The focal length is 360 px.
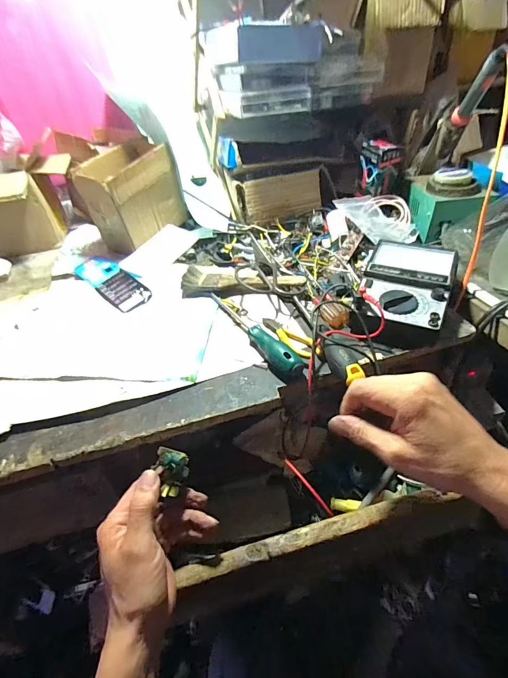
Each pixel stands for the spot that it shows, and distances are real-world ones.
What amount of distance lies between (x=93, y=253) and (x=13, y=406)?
0.357 m

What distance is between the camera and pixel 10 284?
2.065ft

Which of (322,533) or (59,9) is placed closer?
(322,533)

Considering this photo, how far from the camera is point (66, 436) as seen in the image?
0.398m

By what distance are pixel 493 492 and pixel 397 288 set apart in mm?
272

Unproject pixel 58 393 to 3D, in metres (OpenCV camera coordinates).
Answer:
(-0.232, 0.065, 0.435)

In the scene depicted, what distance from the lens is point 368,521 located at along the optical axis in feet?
1.222

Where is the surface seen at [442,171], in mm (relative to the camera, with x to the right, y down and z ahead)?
(308, -274, 588)

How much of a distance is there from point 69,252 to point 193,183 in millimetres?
333

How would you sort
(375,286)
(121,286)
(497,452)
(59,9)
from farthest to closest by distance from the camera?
(59,9)
(121,286)
(375,286)
(497,452)

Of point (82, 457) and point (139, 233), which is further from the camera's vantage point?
point (139, 233)

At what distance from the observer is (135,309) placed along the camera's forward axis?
0.548m

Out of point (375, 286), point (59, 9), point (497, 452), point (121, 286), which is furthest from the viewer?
point (59, 9)

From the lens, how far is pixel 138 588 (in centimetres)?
29.0

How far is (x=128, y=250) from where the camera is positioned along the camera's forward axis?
661 mm

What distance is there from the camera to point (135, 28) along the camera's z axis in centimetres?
70.8

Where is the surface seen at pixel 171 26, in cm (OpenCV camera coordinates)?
(-16.4, -62.2, 72.0)

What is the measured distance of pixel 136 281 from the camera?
0.588 m

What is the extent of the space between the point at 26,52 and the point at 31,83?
0.049m

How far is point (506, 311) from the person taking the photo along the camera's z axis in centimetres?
45.7

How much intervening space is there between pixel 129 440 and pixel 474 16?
0.888 meters

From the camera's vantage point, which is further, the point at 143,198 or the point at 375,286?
the point at 143,198

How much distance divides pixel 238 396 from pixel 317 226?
35.1cm
